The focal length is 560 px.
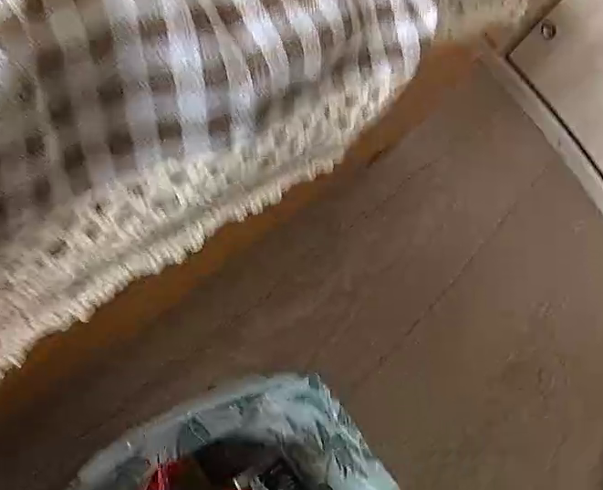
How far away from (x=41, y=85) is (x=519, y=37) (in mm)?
1116

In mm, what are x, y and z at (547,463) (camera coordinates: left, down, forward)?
(-362, 275, 697)

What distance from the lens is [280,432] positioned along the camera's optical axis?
1.162ft

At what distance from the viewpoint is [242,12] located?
0.13m

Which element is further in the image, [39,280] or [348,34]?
[348,34]

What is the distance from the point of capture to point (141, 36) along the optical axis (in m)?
0.12

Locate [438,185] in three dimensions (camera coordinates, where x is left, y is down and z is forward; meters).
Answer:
(-0.206, -0.094, 0.828)

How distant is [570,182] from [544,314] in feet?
1.19

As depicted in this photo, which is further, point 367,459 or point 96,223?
point 367,459

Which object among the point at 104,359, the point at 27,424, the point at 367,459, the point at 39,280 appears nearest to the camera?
the point at 39,280

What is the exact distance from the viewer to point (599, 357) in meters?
0.85

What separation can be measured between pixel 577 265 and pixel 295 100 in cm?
91.2

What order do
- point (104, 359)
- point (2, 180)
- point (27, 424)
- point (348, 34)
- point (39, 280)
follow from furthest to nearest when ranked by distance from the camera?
point (104, 359) > point (27, 424) > point (348, 34) > point (39, 280) > point (2, 180)

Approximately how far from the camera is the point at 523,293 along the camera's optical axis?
2.669 feet

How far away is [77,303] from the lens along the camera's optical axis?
146 mm

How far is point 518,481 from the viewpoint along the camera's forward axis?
66.2 cm

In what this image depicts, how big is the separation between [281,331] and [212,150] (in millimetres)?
471

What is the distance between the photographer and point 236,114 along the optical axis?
0.463 ft

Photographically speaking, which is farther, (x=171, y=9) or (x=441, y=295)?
(x=441, y=295)

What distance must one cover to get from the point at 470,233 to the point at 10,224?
2.512ft

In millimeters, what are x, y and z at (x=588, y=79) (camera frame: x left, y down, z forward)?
(-568, -343, 961)

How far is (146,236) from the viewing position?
0.15 m

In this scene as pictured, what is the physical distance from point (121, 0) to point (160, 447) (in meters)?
0.25
